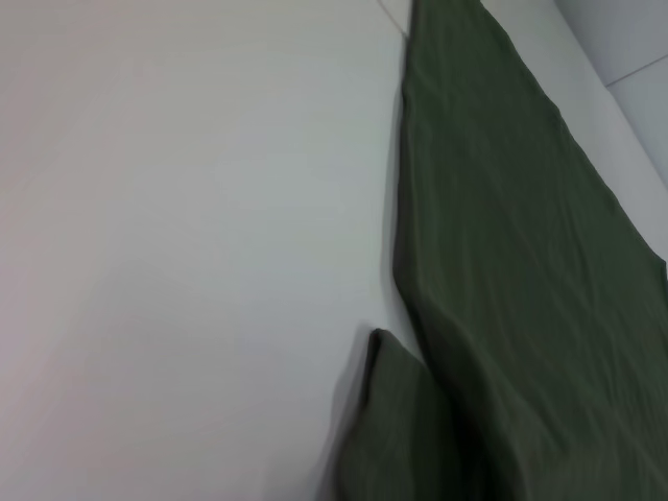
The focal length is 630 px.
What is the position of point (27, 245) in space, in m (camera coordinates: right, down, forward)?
(-0.070, -0.002, 0.151)

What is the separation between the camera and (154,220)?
0.18 metres

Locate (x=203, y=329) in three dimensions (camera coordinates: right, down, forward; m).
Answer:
(-0.036, 0.021, 0.183)

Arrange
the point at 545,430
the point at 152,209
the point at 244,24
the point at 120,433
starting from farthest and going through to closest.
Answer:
1. the point at 545,430
2. the point at 244,24
3. the point at 152,209
4. the point at 120,433

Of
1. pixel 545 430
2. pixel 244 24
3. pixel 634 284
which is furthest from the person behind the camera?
pixel 634 284

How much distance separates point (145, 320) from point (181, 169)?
0.181 ft

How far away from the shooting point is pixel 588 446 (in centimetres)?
37.3

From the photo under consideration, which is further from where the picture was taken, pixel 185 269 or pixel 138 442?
pixel 185 269

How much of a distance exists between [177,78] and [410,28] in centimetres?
24.4

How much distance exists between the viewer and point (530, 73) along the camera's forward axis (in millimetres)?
592

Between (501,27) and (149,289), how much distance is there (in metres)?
0.49

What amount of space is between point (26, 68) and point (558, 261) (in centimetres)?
39.9

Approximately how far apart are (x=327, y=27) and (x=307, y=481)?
0.23m

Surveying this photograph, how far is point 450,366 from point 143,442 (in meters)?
0.15

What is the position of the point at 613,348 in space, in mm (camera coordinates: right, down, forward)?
(222, 72, 497)

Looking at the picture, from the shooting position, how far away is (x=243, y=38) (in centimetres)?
26.0

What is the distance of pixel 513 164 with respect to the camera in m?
0.48

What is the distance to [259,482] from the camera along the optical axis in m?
0.18

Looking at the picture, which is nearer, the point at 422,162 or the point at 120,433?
the point at 120,433

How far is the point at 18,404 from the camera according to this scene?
0.14 m

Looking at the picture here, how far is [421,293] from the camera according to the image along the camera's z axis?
281mm

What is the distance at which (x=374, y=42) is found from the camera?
36.7 cm
